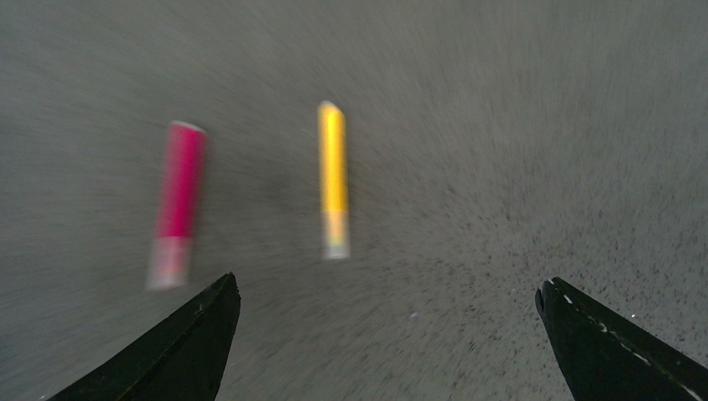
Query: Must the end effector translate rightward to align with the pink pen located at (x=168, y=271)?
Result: No.
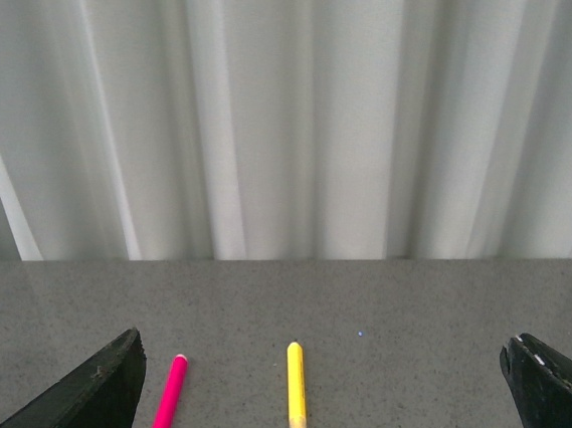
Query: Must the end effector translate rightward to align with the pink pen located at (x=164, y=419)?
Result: No.
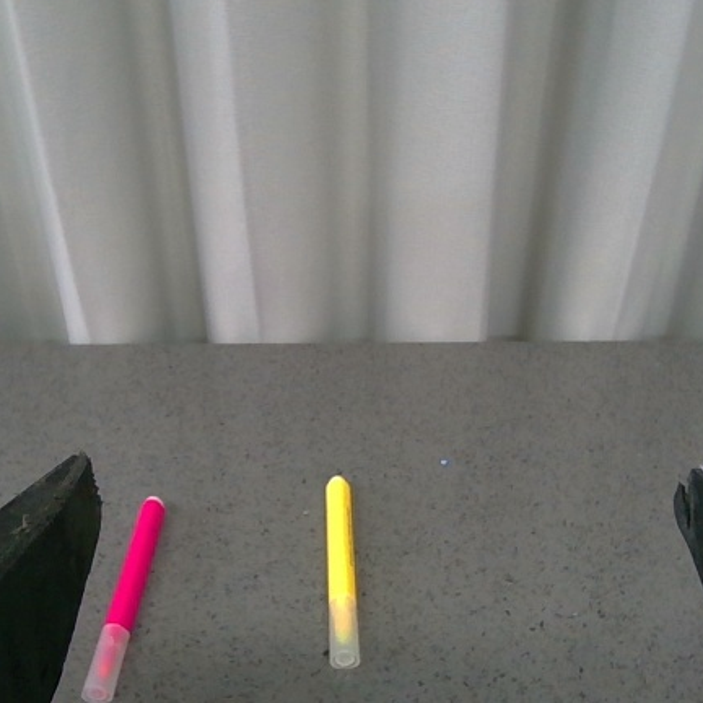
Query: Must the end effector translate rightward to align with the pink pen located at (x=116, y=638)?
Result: No.
